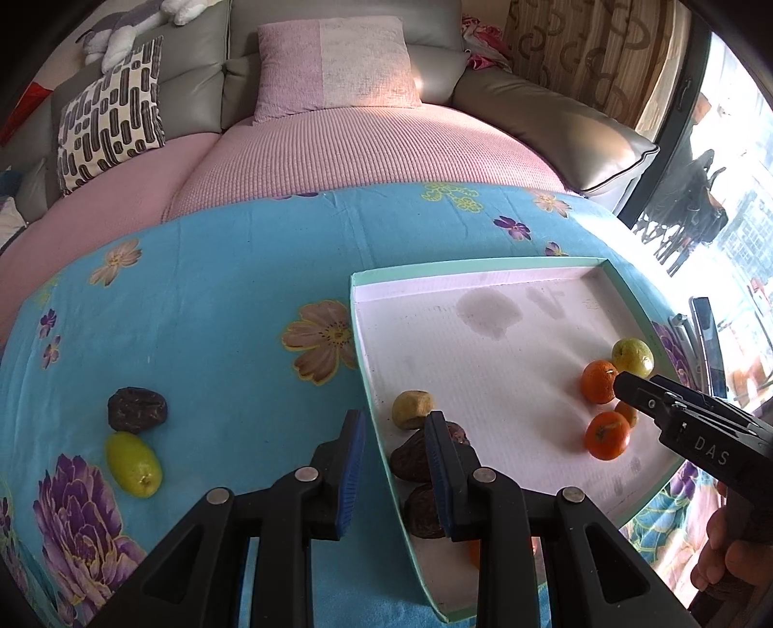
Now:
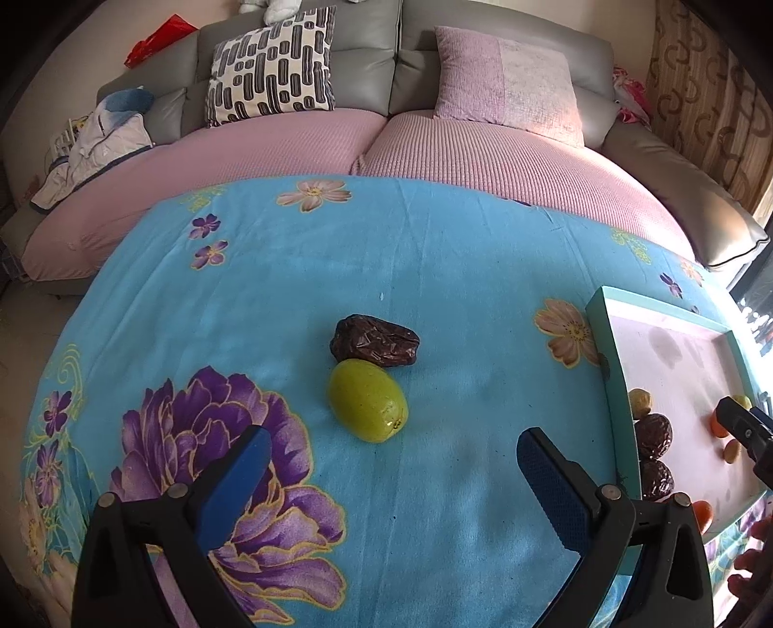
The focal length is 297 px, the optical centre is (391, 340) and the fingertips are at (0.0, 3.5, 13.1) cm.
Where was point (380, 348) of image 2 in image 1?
[131, 418]
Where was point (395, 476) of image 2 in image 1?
[166, 523]
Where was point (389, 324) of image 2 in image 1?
[141, 391]
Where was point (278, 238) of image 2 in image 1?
[87, 323]
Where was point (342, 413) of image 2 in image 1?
[117, 478]
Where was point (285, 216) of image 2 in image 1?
[93, 296]
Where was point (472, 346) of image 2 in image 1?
[214, 390]
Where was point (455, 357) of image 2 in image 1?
[200, 405]
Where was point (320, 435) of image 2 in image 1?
[120, 495]
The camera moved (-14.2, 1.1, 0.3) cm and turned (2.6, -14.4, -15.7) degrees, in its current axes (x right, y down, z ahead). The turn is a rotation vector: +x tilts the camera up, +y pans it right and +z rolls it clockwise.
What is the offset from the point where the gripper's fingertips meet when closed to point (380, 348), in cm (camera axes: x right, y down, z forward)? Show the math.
In image 1: (131, 418)
Lens distortion: too large to triangulate
Estimated depth ≈ 17.8 cm
Right of the camera = (x − centre x) × depth / focal length = (380 − 391) × 17.8 / 297 = -0.7 cm
Down from the camera = (y − centre y) × depth / focal length = (348 − 340) × 17.8 / 297 = 0.5 cm
From the fingertips = (right, down, depth) − fingertips = (-0.7, 0.5, 17.8) − (0.0, 3.5, 13.1) = (-0.7, -3.0, 4.7) cm
Between the fingers? no
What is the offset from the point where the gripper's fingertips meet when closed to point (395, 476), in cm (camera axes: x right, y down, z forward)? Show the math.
In image 1: (166, 523)
Lens distortion: too large to triangulate
Estimated depth ≈ 15.3 cm
Right of the camera ≈ 0.2 cm
Down from the camera ≈ 7.6 cm
From the fingertips = (right, down, depth) − fingertips = (0.2, 7.6, 15.3) − (0.0, 3.5, 13.1) = (0.2, 4.1, 2.2) cm
Between the fingers? no
